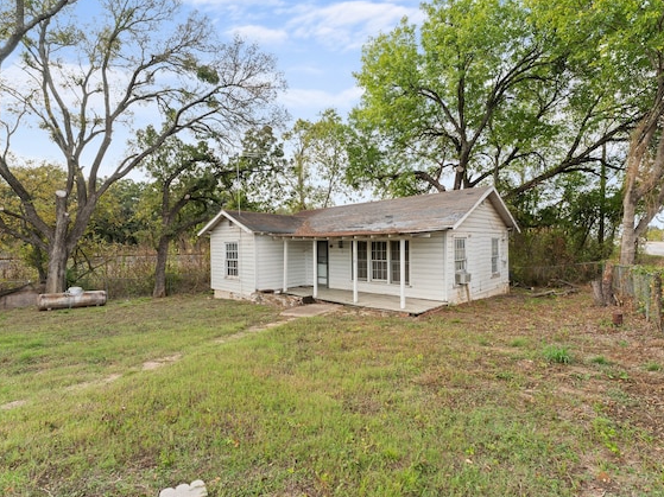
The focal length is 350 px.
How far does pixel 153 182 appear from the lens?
1515 centimetres

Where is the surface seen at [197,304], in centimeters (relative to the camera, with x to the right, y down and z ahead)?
(-464, 194, 1242)

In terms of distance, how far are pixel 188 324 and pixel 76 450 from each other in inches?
233

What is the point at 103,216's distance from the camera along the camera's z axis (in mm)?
18037

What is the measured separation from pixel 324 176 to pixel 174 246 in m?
10.5

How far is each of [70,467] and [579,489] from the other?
3.96 m

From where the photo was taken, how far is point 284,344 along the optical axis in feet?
21.5

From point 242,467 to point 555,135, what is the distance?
1956 centimetres

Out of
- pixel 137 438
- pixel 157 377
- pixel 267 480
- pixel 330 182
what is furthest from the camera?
pixel 330 182

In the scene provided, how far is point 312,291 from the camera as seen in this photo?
1287 cm

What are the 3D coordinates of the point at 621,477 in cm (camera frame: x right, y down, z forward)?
(226, 179, 268)

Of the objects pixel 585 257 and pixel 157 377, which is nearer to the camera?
pixel 157 377

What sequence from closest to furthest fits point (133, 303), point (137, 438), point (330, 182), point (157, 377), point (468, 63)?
point (137, 438), point (157, 377), point (133, 303), point (468, 63), point (330, 182)

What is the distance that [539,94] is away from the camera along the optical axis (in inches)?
654

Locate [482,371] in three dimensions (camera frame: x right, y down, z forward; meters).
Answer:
(2.15, 1.76, 4.96)

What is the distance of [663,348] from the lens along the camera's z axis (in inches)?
224

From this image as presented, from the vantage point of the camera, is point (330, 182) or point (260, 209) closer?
point (260, 209)

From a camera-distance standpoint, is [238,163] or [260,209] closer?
[238,163]

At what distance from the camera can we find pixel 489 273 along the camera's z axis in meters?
12.2

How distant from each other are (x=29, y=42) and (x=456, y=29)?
17.0 m

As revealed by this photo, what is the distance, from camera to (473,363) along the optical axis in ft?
17.5

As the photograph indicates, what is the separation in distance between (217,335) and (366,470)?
563 cm

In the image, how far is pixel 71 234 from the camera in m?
13.7
